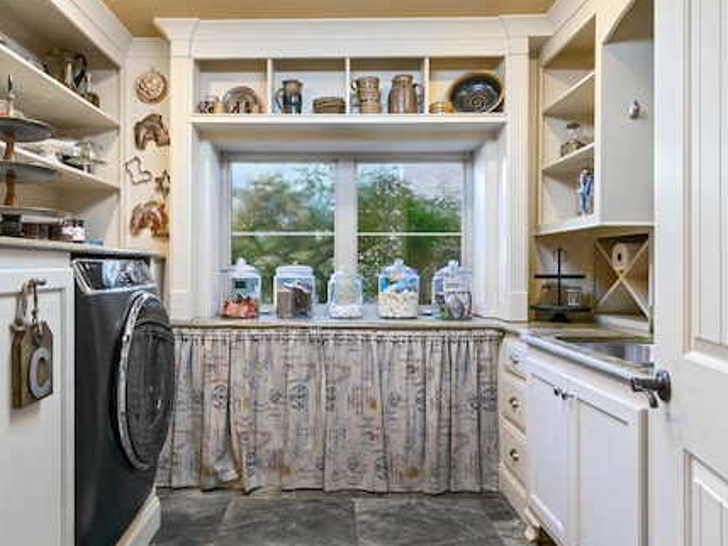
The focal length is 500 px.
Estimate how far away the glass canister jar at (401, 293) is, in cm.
269.7
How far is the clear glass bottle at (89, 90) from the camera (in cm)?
252.5
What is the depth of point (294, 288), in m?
2.750
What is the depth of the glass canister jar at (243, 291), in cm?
276.6
